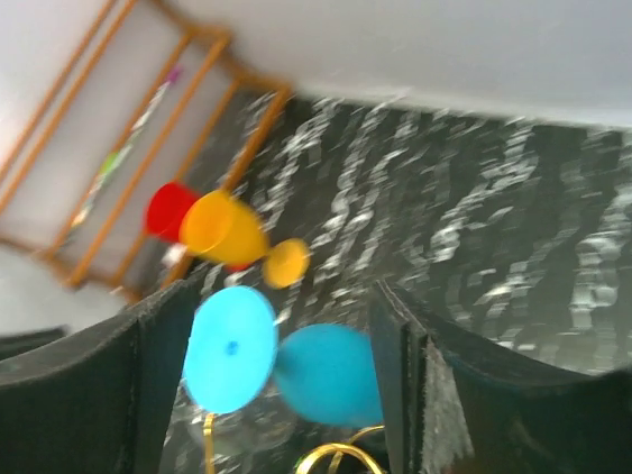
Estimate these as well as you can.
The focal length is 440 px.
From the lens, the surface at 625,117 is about 18.7 in away.
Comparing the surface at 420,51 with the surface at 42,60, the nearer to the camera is the surface at 420,51.
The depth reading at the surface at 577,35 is 16.6 in.
